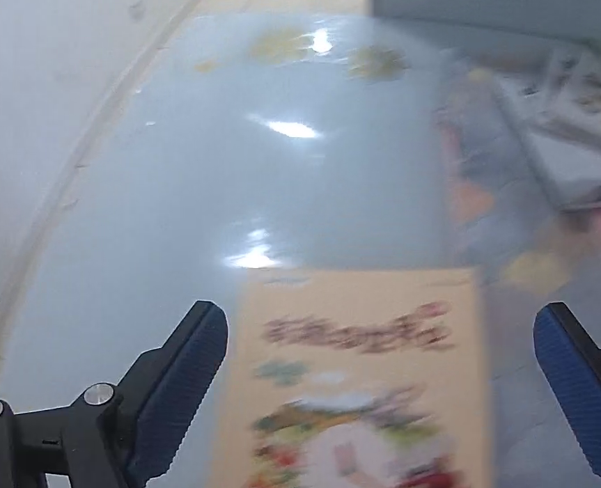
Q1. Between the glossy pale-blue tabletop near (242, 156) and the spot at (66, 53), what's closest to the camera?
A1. The glossy pale-blue tabletop near (242, 156), I think.

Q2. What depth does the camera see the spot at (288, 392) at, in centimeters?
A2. Close to 26.7 centimeters.

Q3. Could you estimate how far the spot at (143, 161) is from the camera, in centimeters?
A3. It's about 39.3 centimeters away.

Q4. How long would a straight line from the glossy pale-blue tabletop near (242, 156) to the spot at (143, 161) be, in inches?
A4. Roughly 4.0 inches.

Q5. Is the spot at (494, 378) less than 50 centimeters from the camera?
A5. yes

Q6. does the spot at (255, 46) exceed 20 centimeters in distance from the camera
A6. yes

